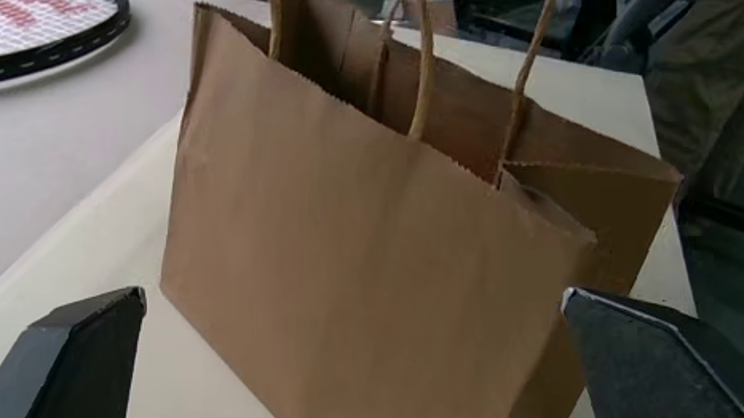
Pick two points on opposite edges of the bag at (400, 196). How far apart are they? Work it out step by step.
Actual size ≈ 16.5 cm
Edges: (249, 386), (491, 83)
Size in pixels = √((491 - 249)² + (386 - 83)²) = 388 px
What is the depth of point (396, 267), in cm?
21.3
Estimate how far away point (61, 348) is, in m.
0.075
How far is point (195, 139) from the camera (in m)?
0.283
